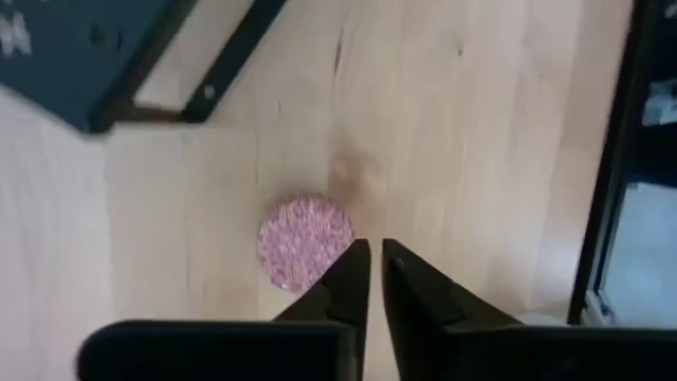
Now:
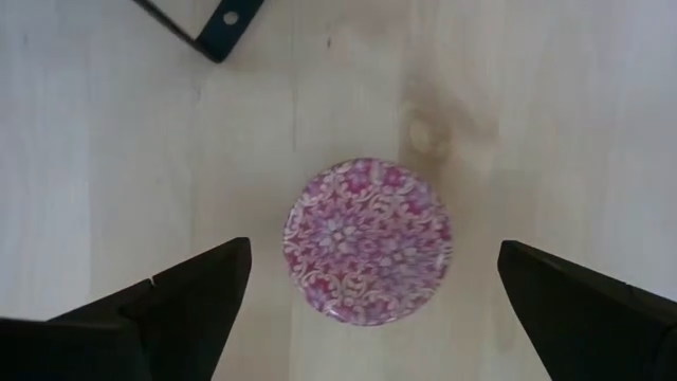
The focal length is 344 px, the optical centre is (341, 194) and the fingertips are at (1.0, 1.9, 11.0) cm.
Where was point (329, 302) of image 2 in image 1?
[284, 281]
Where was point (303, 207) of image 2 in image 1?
[268, 229]
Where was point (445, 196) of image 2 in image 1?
[358, 207]
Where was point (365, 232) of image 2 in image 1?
[306, 241]
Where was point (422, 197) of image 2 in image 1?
[339, 219]
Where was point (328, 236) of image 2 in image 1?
[284, 244]
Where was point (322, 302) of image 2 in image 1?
[279, 281]
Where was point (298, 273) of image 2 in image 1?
[266, 266]
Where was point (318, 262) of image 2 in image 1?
[278, 260]
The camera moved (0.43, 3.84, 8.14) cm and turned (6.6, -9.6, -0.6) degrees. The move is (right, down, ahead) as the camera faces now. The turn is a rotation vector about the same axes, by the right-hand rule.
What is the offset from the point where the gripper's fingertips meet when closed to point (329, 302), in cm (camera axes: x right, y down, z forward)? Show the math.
Match in image 1: (284, 281)
Lens distortion: small
Corrected for the turn = (284, 281) rotated by (-6.6, 9.6, 0.6) degrees = (340, 323)
Parallax in y = 323 − 302 = 21 px
Pixels from centre = 323 − 194 = 129 px
Depth = (focal length × move down − pixels from centre × move ahead) ÷ parallax = (344 × 3.84 − 129 × 8.14) ÷ 21 = (1320.96 − 1050.06) ÷ 21 = 270.9 ÷ 21 = 12.9 cm
Right of the camera = (x − centre x) × depth ÷ focal length = (329 − 341) × 12.9 ÷ 344 = -0.5 cm
Down from the camera = (y − centre y) × depth ÷ focal length = (302 − 194) × 12.9 ÷ 344 = 4.0 cm
Offset = (right, down, depth) − fingertips = (-0.5, 4.0, 12.9) − (1.0, 1.9, 11.0) = (-1.5, 2.1, 1.9) cm
Between the fingers? no
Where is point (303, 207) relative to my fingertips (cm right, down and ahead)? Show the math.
Match in image 1: (268, 229)
Lens distortion: small
Corrected for the turn = (268, 229) rotated by (-6.6, 9.6, 0.6) degrees = (325, 268)
Parallax in y = 268 − 207 = 61 px
Pixels from centre = 268 − 194 = 74 px
Depth = (focal length × move down − pixels from centre × move ahead) ÷ parallax = (344 × 3.84 − 74 × 8.14) ÷ 61 = (1320.96 − 602.36) ÷ 61 = 718.6 ÷ 61 = 11.8 cm
Right of the camera = (x − centre x) × depth ÷ focal length = (303 − 341) × 11.8 ÷ 344 = -1.3 cm
Down from the camera = (y − centre y) × depth ÷ focal length = (207 − 194) × 11.8 ÷ 344 = 0.4 cm
Offset = (right, down, depth) − fingertips = (-1.3, 0.4, 11.8) − (1.0, 1.9, 11.0) = (-2.3, -1.5, 0.8) cm
Between the fingers? maybe
